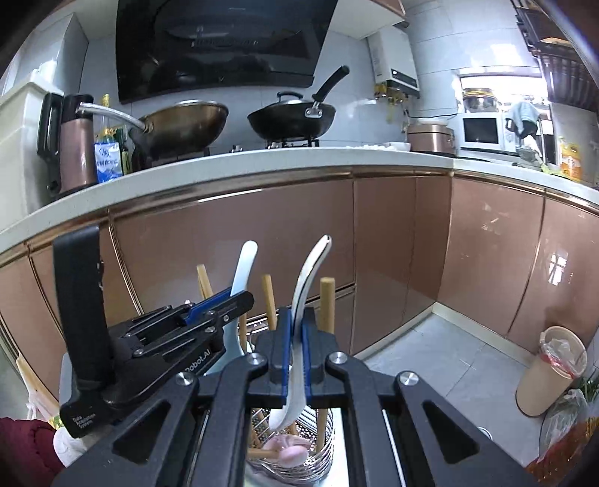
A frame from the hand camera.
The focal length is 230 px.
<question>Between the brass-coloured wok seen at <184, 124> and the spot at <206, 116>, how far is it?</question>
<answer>About 66mm.</answer>
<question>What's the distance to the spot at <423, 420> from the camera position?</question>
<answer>46mm from the camera.</answer>
